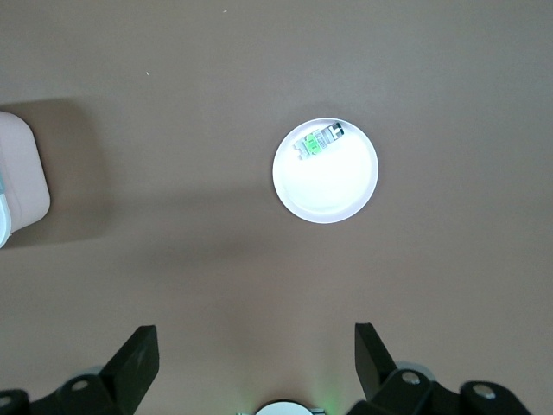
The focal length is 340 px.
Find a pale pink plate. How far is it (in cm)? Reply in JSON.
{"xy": [328, 194], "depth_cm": 60.7}
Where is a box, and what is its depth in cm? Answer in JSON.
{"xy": [22, 173], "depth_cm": 53.4}
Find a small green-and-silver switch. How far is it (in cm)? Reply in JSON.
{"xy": [319, 141], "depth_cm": 56.1}
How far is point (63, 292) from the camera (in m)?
0.66
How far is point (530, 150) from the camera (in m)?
0.59
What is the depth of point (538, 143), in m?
0.58
